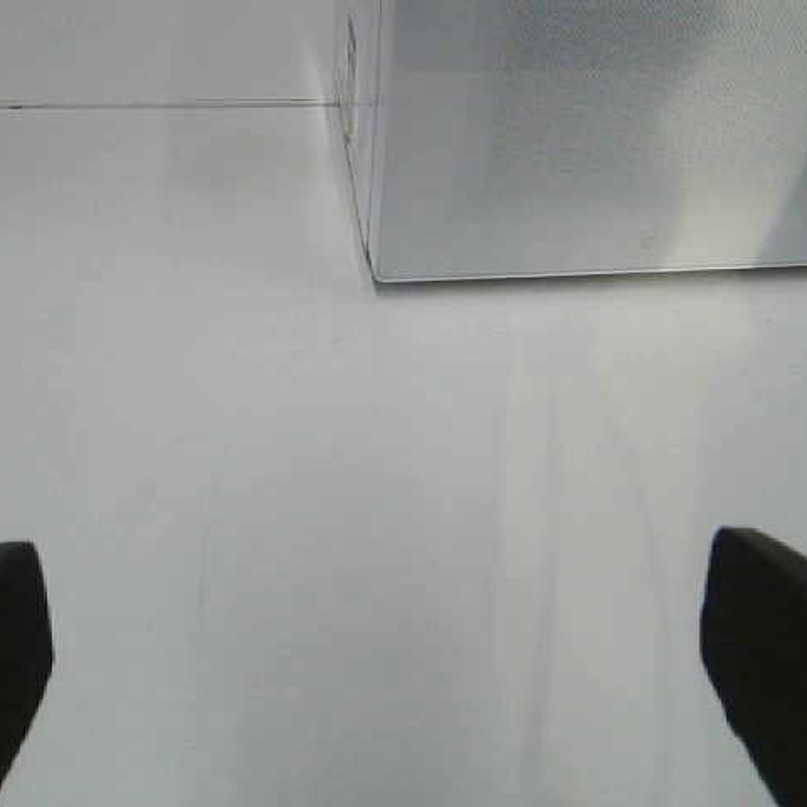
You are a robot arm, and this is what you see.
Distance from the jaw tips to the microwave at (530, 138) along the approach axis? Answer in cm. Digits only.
37.3
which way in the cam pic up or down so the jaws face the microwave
up
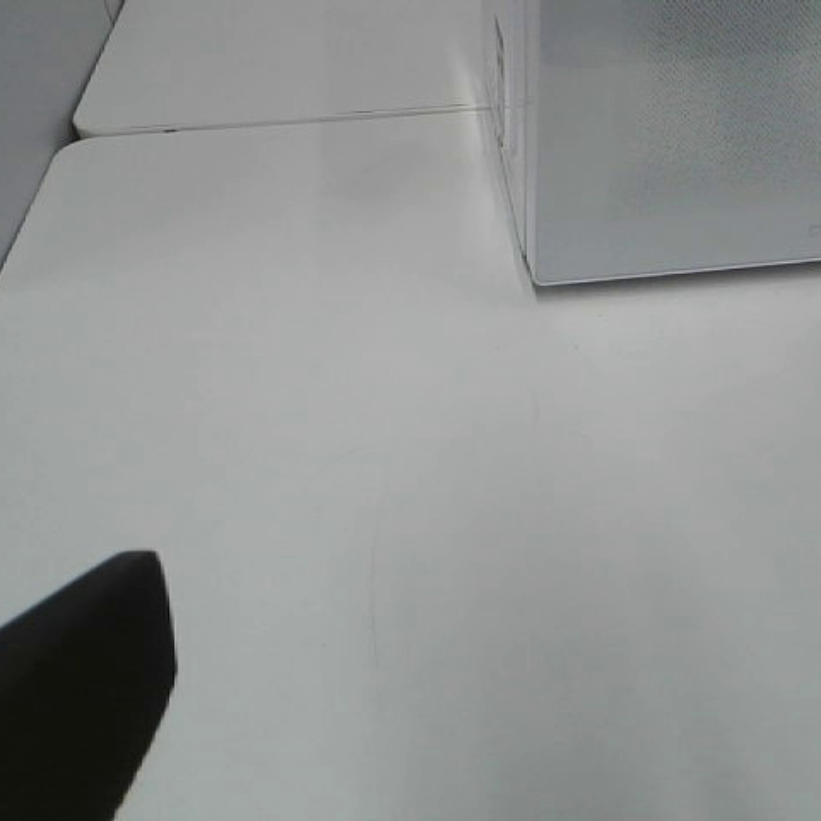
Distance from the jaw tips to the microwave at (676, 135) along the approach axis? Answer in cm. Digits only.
38.5
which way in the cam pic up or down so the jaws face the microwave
up
